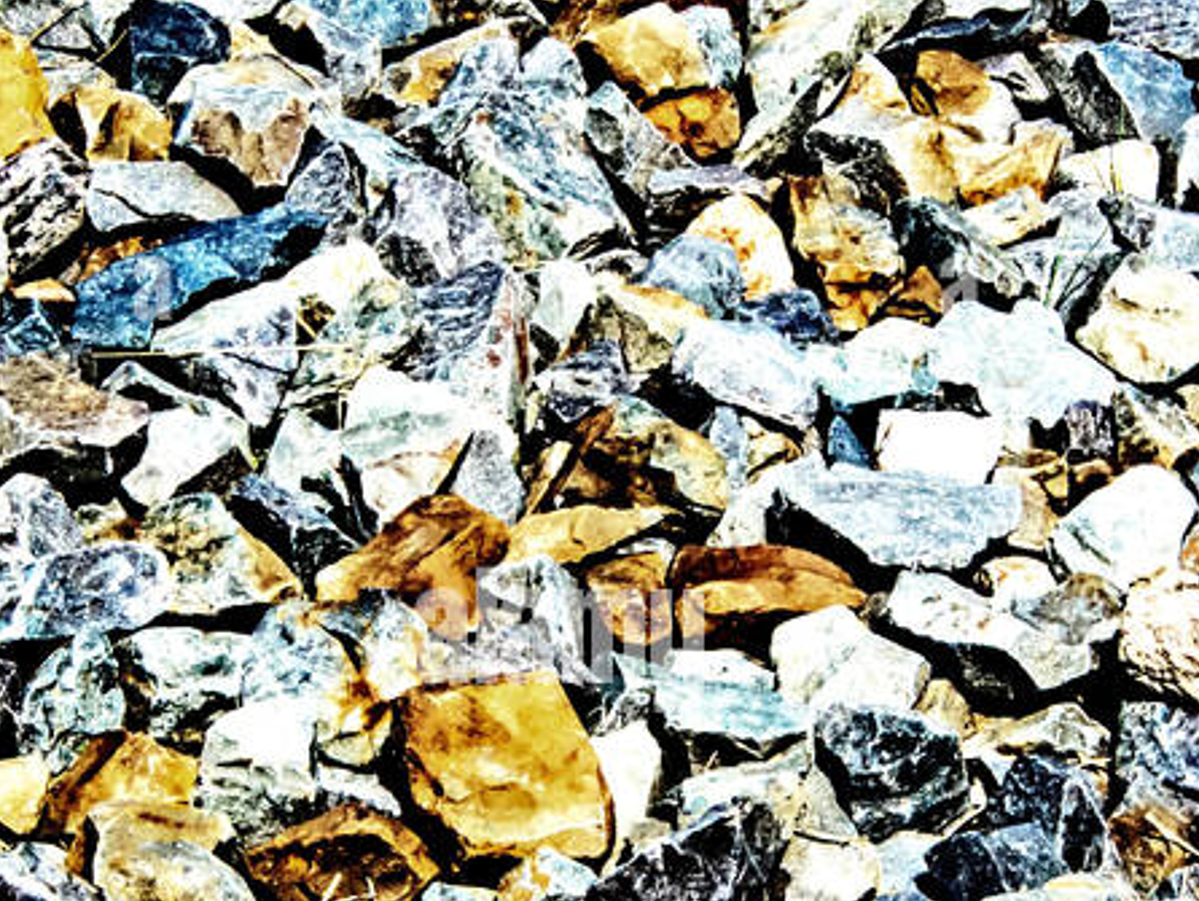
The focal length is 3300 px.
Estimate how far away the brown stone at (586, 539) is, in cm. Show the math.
Edge pixels: (510, 535), (665, 521)
True size ≈ 11.8 cm
Apparent size = sqrt((665 - 510)^2 + (535 - 521)^2) = 156 px
Depth = focal length * true size / apparent size = 3300 * 11.8 / 156 = 249.6 cm
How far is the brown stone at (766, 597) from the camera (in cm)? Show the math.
Edge pixels: (676, 598), (862, 593)
True size ≈ 13.9 cm
Apparent size = sqrt((862 - 676)^2 + (598 - 593)^2) = 186 px
Depth = focal length * true size / apparent size = 3300 * 13.9 / 186 = 246.6 cm
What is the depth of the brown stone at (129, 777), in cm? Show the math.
Edge pixels: (45, 798), (197, 764)
True size ≈ 11.1 cm
Apparent size = sqrt((197 - 45)^2 + (798 - 764)^2) = 156 px
Depth = focal length * true size / apparent size = 3300 * 11.1 / 156 = 234.8 cm
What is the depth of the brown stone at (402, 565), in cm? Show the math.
Edge pixels: (318, 576), (474, 617)
True size ≈ 12.1 cm
Apparent size = sqrt((474 - 318)^2 + (617 - 576)^2) = 161 px
Depth = focal length * true size / apparent size = 3300 * 12.1 / 161 = 248.0 cm
